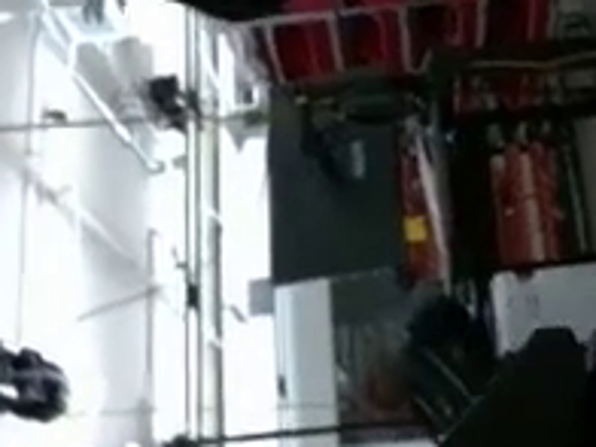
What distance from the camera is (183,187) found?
481.6 centimetres

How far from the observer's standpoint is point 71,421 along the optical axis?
4.288 metres

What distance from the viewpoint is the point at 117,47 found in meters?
4.791

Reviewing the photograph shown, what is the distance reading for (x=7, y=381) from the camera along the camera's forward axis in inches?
157.66

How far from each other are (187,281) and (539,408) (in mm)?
4632

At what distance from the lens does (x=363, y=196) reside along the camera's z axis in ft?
9.983

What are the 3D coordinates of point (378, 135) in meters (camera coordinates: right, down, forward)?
(0.256, -0.273, 3.044)

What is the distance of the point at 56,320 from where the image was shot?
14.294 ft

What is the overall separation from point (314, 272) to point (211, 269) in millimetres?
1711

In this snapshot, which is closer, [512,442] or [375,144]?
[512,442]

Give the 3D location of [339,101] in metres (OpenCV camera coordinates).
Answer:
(0.136, -0.375, 3.055)

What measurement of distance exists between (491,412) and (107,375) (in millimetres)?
4544

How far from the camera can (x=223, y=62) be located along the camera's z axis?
16.251ft

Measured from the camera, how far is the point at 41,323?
4.282m

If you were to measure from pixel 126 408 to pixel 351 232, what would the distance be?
191.4cm

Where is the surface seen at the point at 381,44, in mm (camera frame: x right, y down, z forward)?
(351, -734, 4024)

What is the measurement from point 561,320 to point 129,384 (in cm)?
309.6

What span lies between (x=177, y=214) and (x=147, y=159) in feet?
1.155

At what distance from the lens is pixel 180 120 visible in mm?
4889
